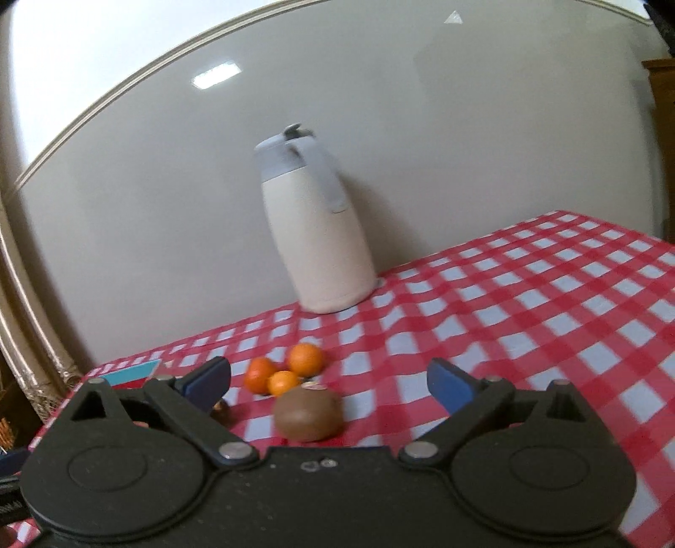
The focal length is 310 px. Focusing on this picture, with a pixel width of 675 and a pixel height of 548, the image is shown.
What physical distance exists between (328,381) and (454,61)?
1.940 feet

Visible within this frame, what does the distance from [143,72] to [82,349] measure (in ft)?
2.306

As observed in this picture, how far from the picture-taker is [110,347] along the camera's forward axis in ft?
2.109

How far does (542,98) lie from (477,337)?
567 mm

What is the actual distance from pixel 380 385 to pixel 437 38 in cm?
60.3

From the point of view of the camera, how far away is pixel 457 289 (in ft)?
1.278

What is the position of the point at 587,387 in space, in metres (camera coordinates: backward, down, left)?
(-0.171, 0.079, -0.200)

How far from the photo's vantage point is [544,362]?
0.218 meters

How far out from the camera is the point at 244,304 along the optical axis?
1.986ft

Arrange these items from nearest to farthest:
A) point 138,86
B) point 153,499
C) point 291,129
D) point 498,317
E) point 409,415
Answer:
point 153,499, point 409,415, point 498,317, point 291,129, point 138,86

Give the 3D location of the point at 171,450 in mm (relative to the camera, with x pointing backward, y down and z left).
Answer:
(-52, 34, 32)

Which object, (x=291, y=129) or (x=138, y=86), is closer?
(x=291, y=129)

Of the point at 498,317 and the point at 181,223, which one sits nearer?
the point at 498,317

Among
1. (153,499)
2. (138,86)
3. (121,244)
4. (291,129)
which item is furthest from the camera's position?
(121,244)

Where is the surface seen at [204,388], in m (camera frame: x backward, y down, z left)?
(-0.105, 0.038, 0.046)

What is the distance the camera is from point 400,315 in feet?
1.225

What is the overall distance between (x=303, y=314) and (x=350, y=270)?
0.352 feet

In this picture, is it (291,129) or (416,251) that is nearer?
(291,129)

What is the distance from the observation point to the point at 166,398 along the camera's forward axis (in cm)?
7.4

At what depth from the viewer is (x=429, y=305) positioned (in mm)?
381

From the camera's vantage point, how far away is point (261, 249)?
1.869ft

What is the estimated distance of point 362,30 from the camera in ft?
1.414

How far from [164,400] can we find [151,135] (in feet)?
1.987
